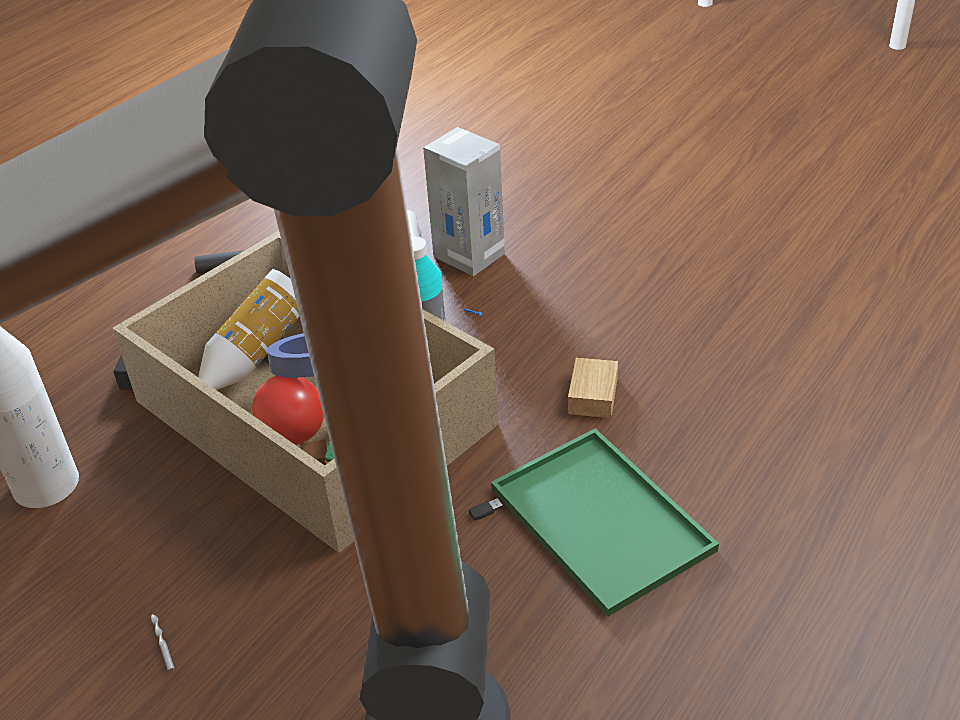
how wide the block at (x=593, y=387) is (m)? 0.05 meters.
how far away is the drill bit at (x=163, y=645) from the plug at (x=485, y=509)
(in m) 0.37 meters.
Kindly provide the distance between the tray at (x=604, y=520) and the block at (x=593, y=387). (in m) 0.19 meters.
How far off is the plug at (x=485, y=509) from whoever took this picture (m)? 1.29 meters.
